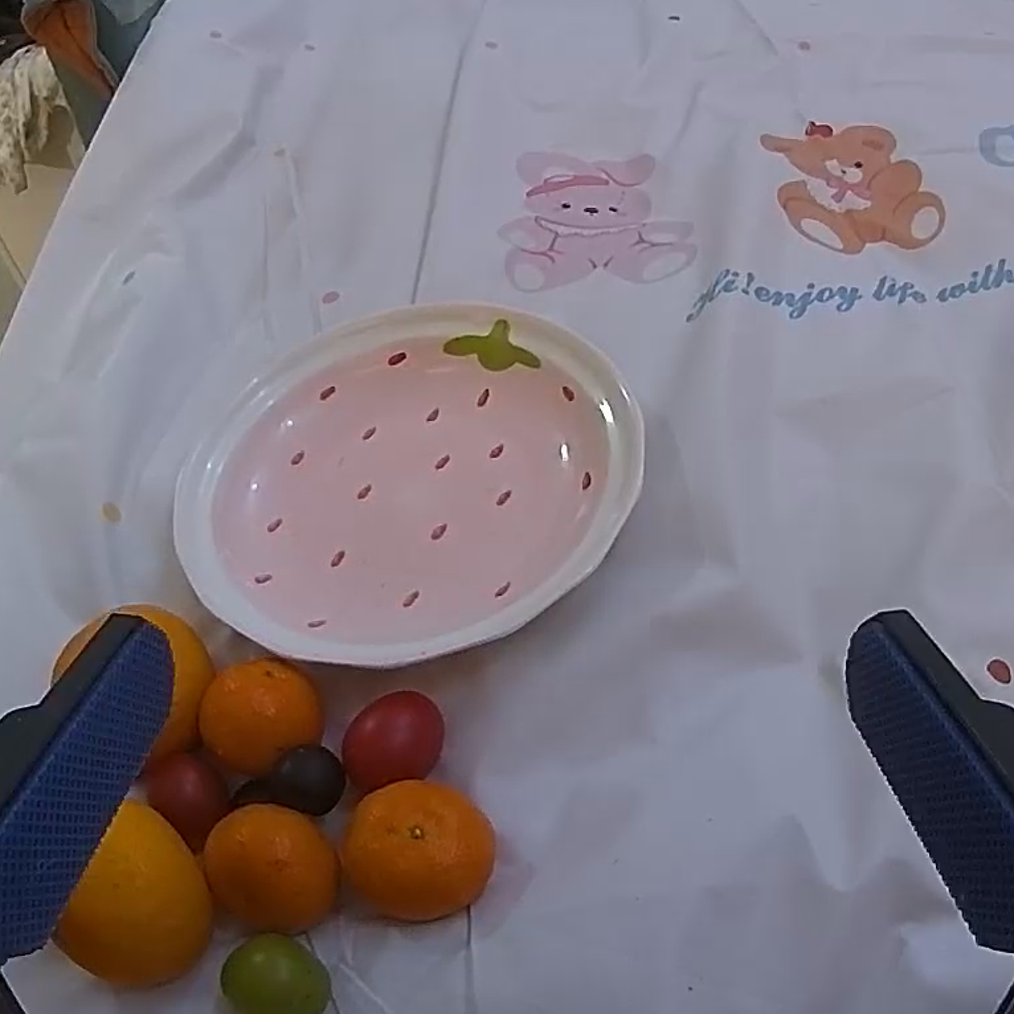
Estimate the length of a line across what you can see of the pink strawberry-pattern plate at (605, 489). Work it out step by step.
Actual size ≈ 19.6 cm
Edges: (181, 564), (638, 407)
Size in the image = sqrt((638 - 181)^2 + (564 - 407)^2) = 483 px
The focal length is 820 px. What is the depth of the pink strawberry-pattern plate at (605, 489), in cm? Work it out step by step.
Depth = focal length * actual size / size in the image = 820 * 19.6 / 483 = 33.3 cm
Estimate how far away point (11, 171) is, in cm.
77.7
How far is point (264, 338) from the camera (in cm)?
42.9
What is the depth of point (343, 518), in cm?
34.2
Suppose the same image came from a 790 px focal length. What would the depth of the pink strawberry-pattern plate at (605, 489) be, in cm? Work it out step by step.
Depth = focal length * actual size / size in the image = 790 * 19.6 / 483 = 32.1 cm
